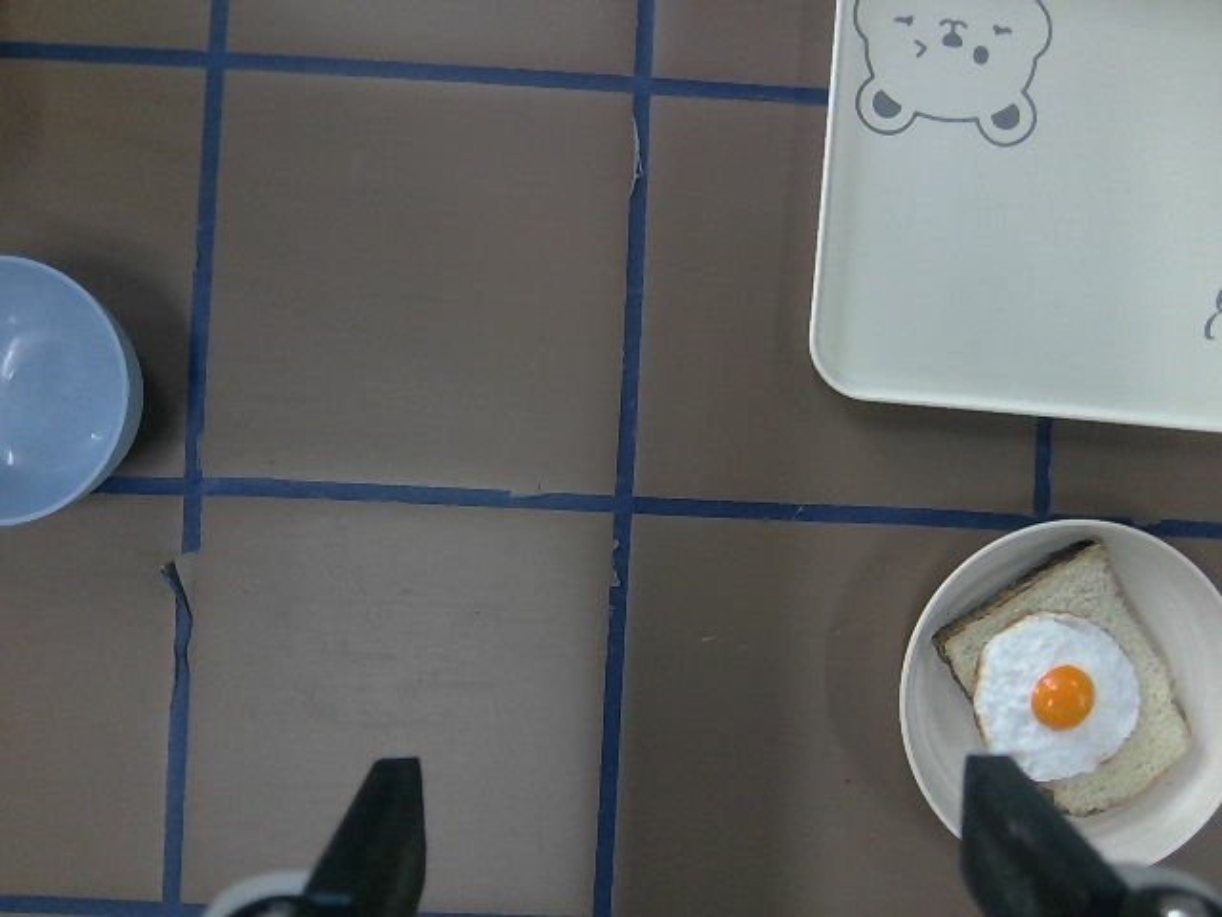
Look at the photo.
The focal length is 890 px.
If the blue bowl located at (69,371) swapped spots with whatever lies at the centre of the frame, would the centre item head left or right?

left

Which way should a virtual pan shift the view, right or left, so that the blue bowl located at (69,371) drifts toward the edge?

right

